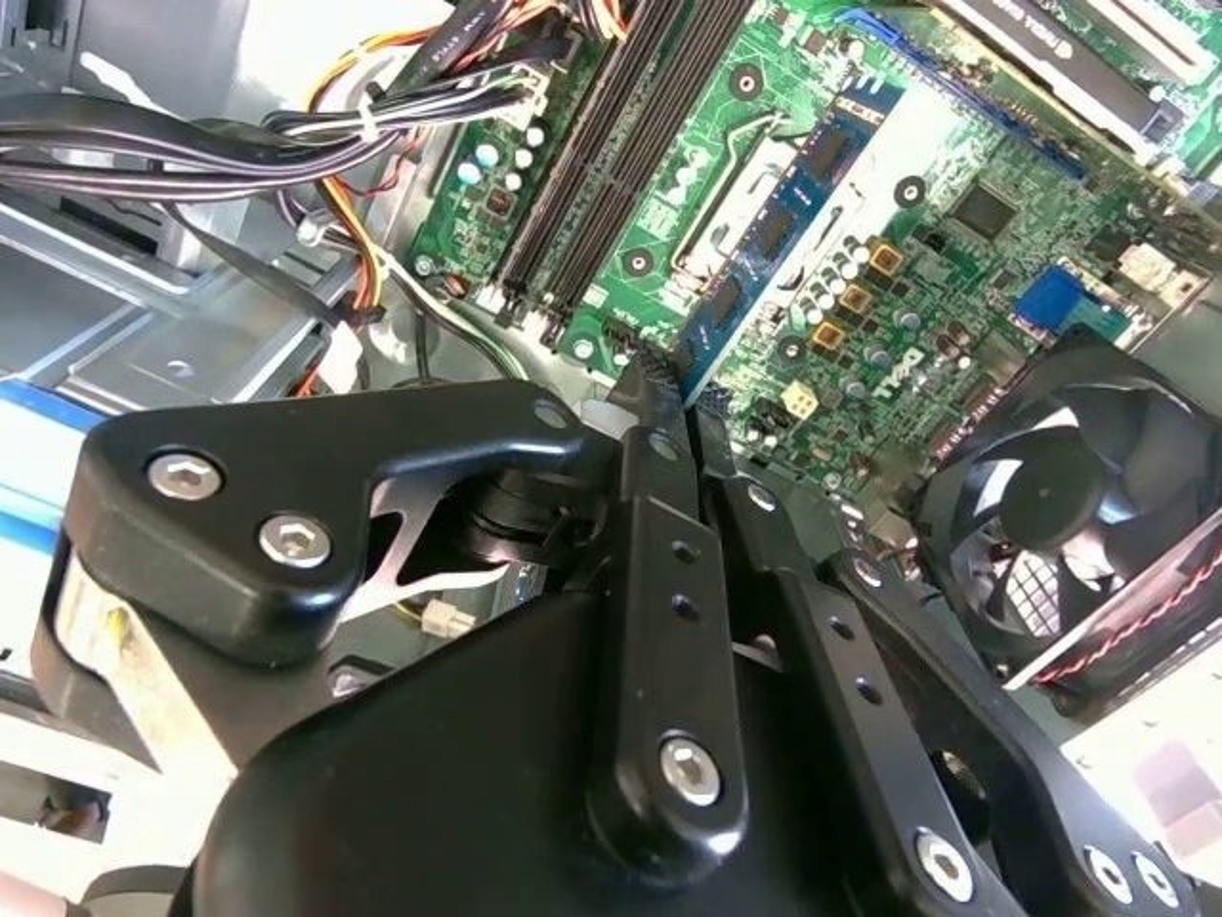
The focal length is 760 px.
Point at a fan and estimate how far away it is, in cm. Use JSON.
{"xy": [1070, 505], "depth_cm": 22.8}
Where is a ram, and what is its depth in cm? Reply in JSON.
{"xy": [747, 287], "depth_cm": 15.8}
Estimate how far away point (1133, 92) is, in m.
0.20
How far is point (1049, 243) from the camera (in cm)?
29.2
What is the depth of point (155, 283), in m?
0.21
